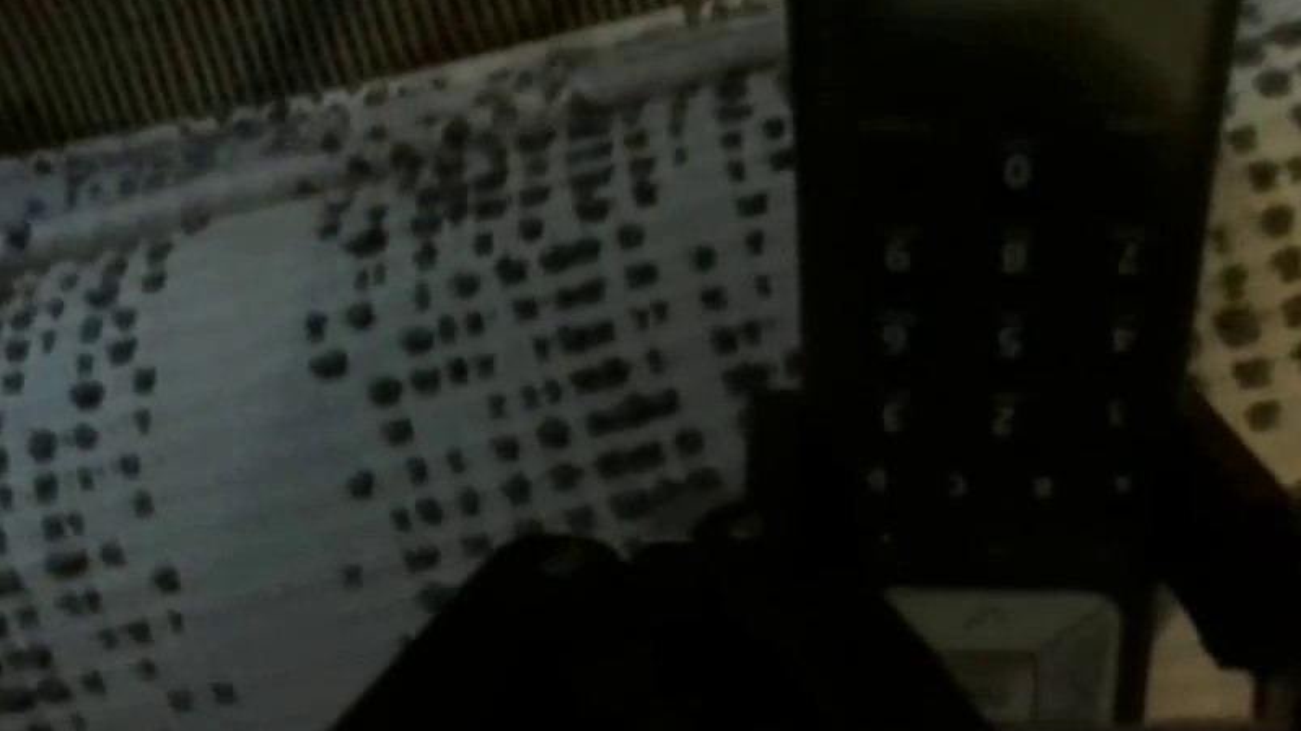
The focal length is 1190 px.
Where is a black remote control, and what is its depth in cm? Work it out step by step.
Pixel: (1010, 67)
Edge pixels: (801, 278), (1197, 280)
Apparent size = √((1197 - 801)² + (280 - 278)²) = 396 px
Actual size ≈ 4.5 cm
Distance from the camera = focal length × actual size / apparent size = 1190 × 4.5 / 396 = 13.5 cm
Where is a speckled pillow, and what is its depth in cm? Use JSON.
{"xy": [163, 385], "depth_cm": 20.1}
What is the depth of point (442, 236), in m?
0.196
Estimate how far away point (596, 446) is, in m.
0.182
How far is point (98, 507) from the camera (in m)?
0.202
